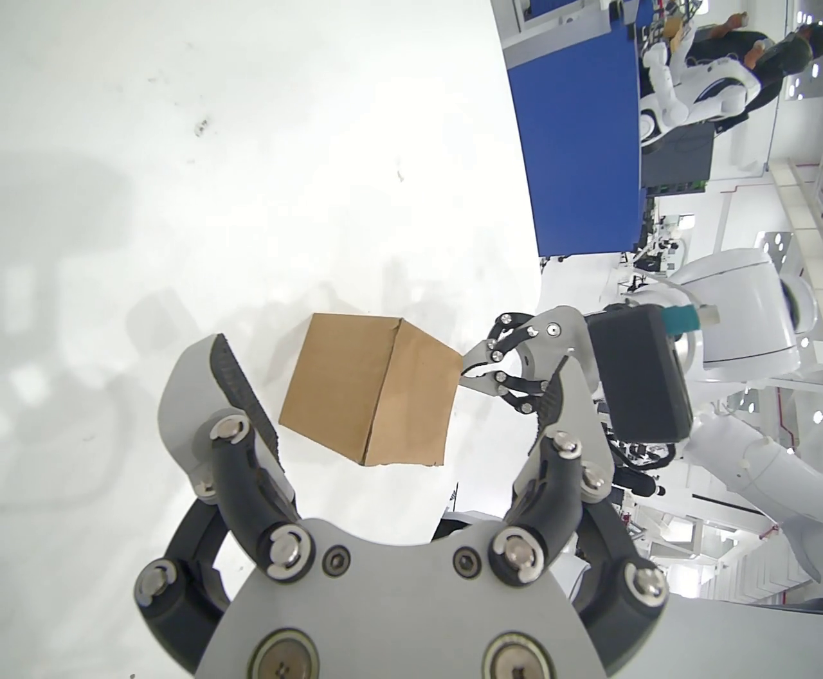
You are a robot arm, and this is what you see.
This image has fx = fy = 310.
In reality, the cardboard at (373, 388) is 0.079 m wide.
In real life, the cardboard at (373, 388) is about 0.111 m long.
